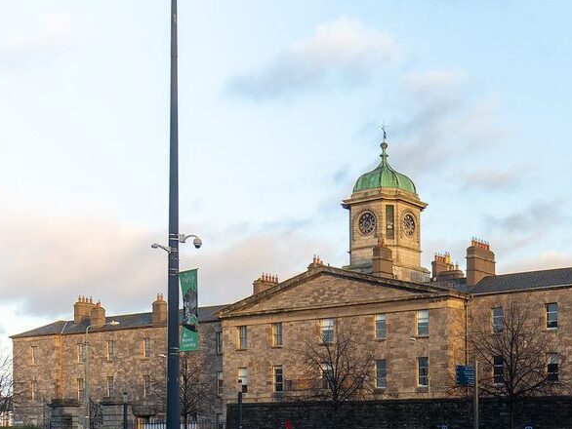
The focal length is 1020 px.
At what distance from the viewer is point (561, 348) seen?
6212 cm

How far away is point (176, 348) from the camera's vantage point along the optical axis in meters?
23.4

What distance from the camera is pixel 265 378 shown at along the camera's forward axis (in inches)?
3057

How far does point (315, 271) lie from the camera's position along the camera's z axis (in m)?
74.1

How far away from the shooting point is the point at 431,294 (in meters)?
66.9

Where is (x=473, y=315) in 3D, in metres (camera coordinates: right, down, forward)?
(12.52, 6.74, 67.01)

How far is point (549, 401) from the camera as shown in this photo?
48.5 metres

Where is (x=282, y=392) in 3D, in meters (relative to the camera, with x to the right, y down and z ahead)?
(-0.25, 13.44, 75.98)

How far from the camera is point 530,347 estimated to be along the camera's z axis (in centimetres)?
5975

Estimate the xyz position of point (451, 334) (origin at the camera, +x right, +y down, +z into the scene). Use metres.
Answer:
(10.90, 7.95, 66.22)

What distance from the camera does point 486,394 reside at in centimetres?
5638

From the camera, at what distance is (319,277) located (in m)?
74.0
